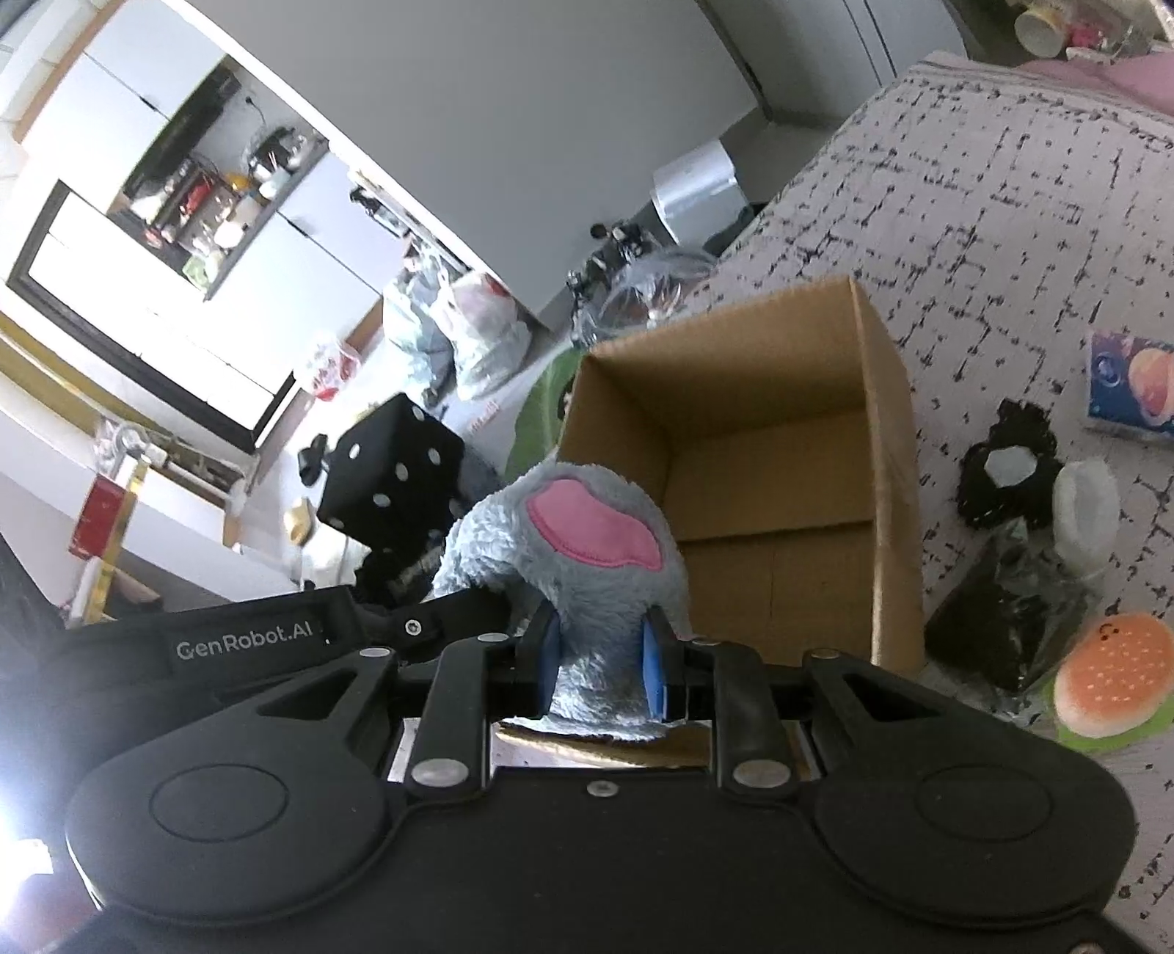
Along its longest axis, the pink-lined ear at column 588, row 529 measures 4.0 cm.
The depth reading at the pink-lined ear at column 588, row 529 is 14.5 cm.
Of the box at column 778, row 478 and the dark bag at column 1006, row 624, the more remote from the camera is the box.
